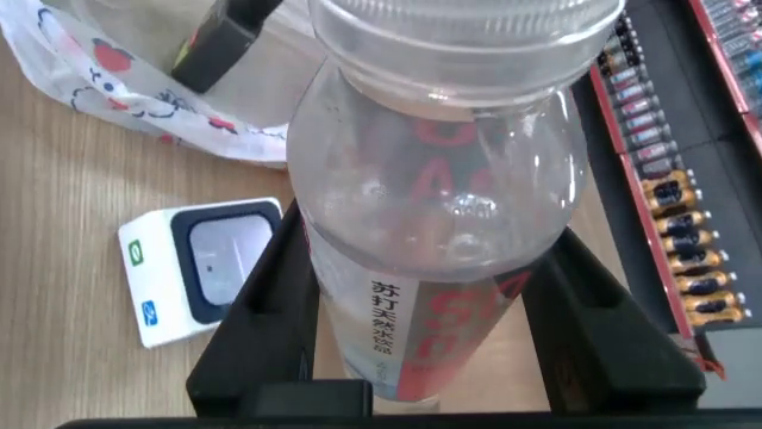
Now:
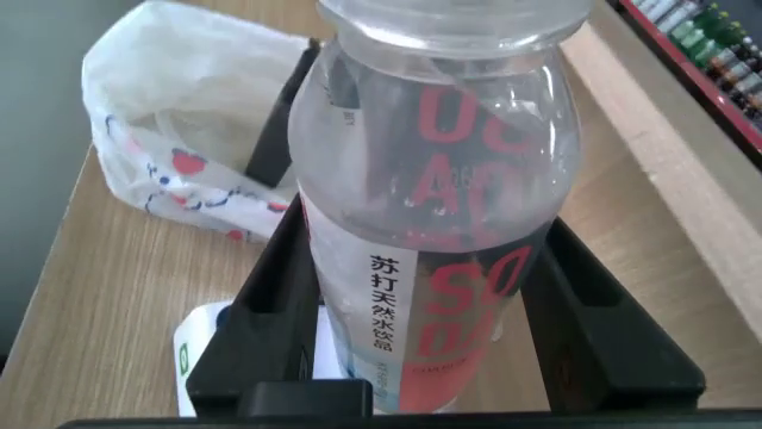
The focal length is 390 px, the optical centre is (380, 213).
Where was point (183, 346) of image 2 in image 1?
[135, 242]
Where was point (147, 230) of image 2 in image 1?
[74, 126]
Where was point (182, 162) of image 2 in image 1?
[106, 56]
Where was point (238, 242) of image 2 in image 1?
[169, 146]
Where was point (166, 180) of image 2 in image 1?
[109, 87]
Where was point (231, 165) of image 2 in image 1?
[156, 63]
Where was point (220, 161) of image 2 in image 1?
[146, 59]
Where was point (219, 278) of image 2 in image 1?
[154, 179]
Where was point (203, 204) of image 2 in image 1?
[146, 113]
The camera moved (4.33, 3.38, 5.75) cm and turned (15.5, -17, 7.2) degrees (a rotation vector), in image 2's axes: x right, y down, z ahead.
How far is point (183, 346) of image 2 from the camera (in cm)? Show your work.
Match in image 1: (135, 242)
Lens distortion: small
Corrected for the turn = (135, 242) rotated by (-15.5, 17, -7.2) degrees = (276, 365)
Parallax in x = 276 − 183 = 93 px
Pixels from centre = 276 − 380 = -104 px
Depth = (focal length × move right − pixels from centre × move ahead) / parallax = (390 × 4.33 − (-104) × 5.75) / 93 = (1688.7 − (-598)) / 93 = 2286.7 / 93 = 24.6 cm
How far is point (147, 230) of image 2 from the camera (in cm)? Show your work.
Match in image 1: (74, 126)
Lens distortion: small
Corrected for the turn = (74, 126) rotated by (-15.5, 17, -7.2) degrees = (231, 264)
Parallax in x = 231 − 147 = 84 px
Pixels from centre = 231 − 380 = -149 px
Depth = (focal length × move right − pixels from centre × move ahead) / parallax = (390 × 4.33 − (-149) × 5.75) / 84 = (1688.7 − (-856.75)) / 84 = 2545.45 / 84 = 30.3 cm
